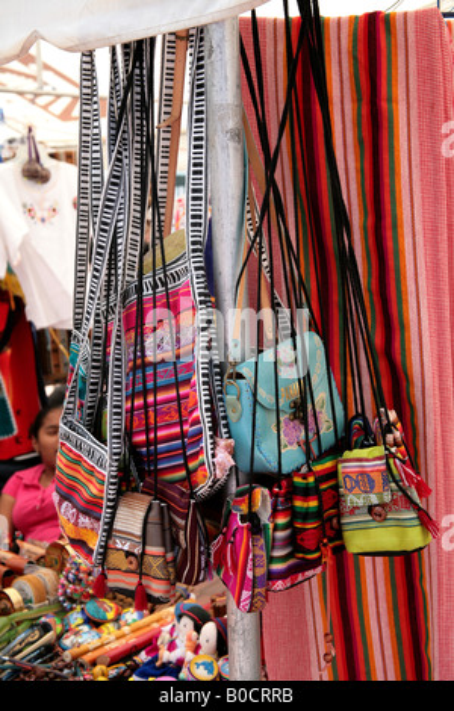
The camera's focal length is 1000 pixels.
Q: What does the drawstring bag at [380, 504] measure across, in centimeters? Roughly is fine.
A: 11
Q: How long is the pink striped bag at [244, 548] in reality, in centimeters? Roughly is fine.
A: 17
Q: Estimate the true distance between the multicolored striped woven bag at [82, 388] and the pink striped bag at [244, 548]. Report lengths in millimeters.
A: 401
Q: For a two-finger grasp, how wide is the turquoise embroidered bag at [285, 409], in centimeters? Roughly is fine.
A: 18
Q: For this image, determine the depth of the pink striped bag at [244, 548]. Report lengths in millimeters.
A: 1343
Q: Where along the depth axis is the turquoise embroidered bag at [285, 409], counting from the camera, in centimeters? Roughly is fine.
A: 143
